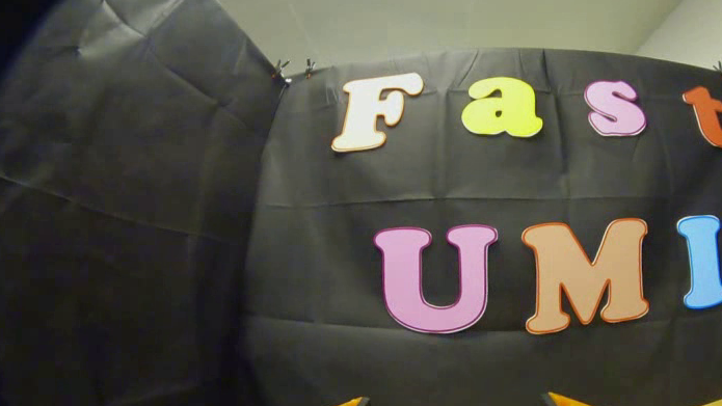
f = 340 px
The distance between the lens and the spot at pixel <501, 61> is 93.5 centimeters.
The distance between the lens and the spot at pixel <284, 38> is 224.0 centimeters.
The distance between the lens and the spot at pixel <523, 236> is 73.0 centimeters.
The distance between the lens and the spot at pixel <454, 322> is 72.8 centimeters.
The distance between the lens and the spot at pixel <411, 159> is 92.9 centimeters.
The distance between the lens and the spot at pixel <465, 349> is 69.0 centimeters.
